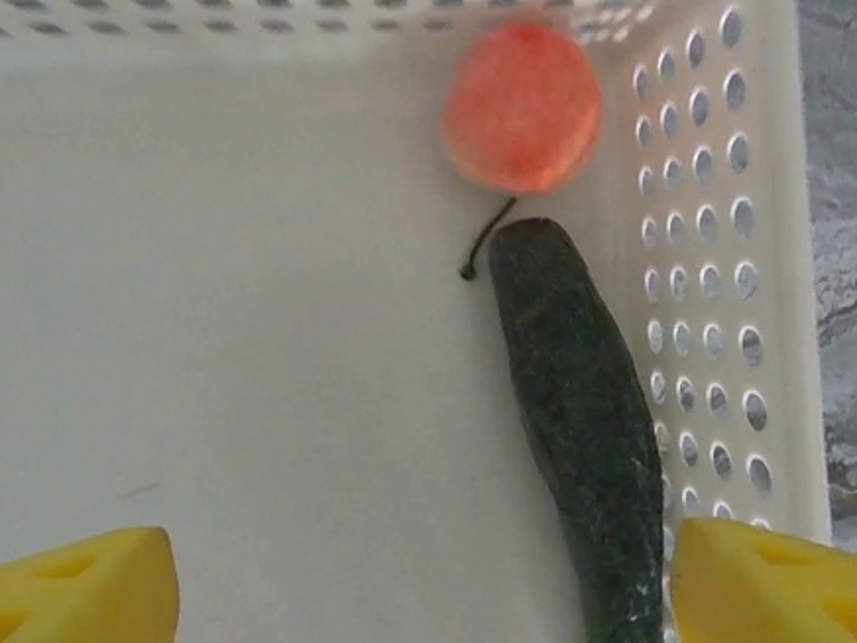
(1) Would lifting the white basket at (132, 225) straight up in the picture leave it on the left side of the image?
Solution: yes
(2) Where, left or right, would the white basket at (132, 225) be in a left-right mirrored copy of the picture?
Solution: right
